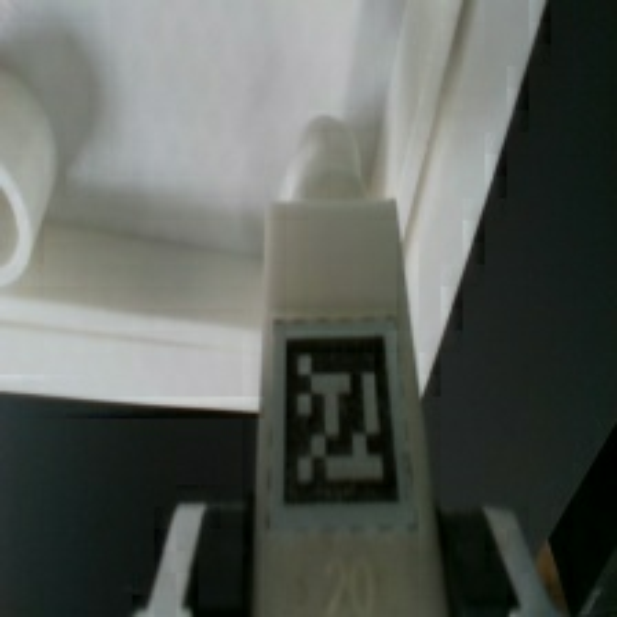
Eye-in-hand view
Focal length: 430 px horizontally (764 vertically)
1. Tell me which of the point at 81,389 and the point at 97,590 is more distant from the lens.
The point at 97,590.
2. Which of the point at 472,450 and the point at 67,414 is the camera farther from?
The point at 472,450.
3. the point at 23,502 or the point at 337,510 nearer to camera
The point at 337,510.
